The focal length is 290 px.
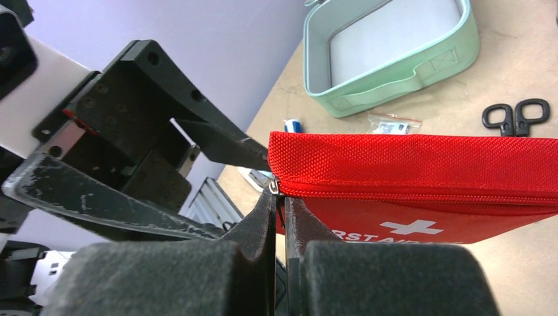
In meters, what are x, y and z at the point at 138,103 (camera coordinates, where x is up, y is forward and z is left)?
(0.036, 0.173, 0.089)

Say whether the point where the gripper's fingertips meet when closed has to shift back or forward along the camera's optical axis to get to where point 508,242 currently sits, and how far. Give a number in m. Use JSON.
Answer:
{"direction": "forward", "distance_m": 0.157}

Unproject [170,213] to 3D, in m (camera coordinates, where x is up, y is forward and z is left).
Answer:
(-0.028, 0.156, 0.062)

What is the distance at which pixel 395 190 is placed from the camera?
0.117 m

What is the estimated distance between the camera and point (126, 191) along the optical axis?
173 mm

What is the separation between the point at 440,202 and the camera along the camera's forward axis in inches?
4.76

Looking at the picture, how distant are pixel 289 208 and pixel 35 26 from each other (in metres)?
0.585

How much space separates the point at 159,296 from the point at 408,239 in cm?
17.3

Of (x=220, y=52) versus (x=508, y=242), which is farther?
(x=220, y=52)

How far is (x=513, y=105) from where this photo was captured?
0.347m

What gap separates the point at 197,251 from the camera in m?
0.034

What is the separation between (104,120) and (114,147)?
0.65 inches

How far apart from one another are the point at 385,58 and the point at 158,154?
0.442 meters

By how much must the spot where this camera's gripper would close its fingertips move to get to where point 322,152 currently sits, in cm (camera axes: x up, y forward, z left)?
(1.9, -3.2, -1.7)

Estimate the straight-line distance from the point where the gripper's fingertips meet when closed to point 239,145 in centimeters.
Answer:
5.6

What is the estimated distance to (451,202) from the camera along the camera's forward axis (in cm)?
12.0

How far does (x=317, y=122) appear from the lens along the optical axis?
0.562 m

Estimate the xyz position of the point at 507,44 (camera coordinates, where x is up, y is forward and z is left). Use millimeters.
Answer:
(158, 377, -298)

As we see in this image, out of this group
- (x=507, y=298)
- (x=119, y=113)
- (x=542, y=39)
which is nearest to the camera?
(x=119, y=113)

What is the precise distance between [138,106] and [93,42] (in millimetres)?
457

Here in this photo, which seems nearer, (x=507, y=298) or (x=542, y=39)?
(x=507, y=298)

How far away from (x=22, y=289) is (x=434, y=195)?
1.620ft

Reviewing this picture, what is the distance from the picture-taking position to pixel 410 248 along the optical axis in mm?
34

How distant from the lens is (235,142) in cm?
18.9

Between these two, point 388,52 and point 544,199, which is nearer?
point 544,199

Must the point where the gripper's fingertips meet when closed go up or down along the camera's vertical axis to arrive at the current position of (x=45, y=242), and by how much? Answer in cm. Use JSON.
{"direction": "down", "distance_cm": 15.3}

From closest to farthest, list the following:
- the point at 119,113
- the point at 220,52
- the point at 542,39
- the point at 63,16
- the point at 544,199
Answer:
the point at 544,199
the point at 119,113
the point at 542,39
the point at 63,16
the point at 220,52
